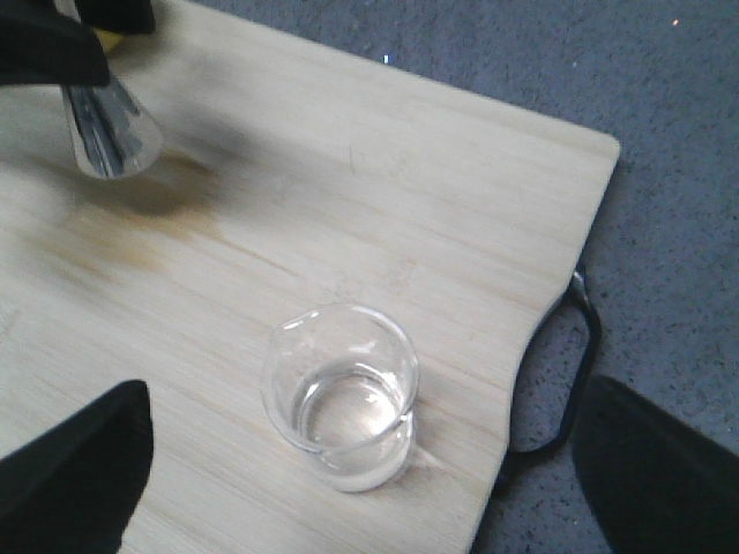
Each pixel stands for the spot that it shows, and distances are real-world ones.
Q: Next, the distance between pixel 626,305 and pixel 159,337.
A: 21 cm
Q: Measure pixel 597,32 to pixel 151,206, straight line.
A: 30 cm
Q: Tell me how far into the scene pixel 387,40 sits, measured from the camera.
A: 38 cm
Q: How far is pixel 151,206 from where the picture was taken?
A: 29 cm
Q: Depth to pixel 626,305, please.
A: 27 cm
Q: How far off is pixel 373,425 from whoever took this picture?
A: 22 cm
